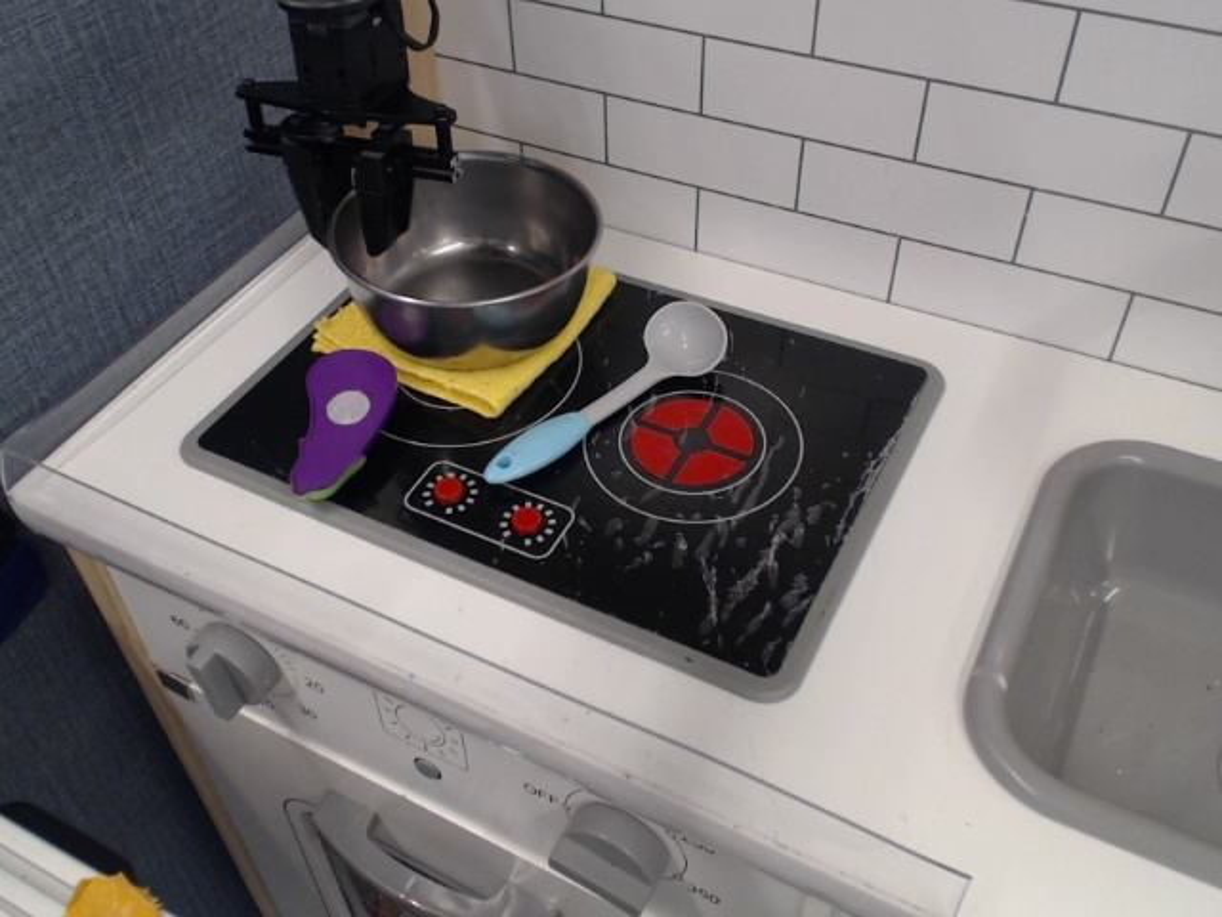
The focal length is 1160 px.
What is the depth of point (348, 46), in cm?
47.1
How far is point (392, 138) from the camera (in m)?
0.494
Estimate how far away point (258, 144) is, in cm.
52.2
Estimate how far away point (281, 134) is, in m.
0.506
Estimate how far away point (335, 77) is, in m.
0.480
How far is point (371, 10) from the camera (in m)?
0.480
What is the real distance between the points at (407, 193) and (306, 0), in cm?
9.5
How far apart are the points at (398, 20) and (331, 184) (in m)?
0.078
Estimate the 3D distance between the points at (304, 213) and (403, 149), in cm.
5.9
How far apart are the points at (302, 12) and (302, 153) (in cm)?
6.5
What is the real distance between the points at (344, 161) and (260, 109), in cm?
4.6
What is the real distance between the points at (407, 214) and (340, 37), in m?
0.088
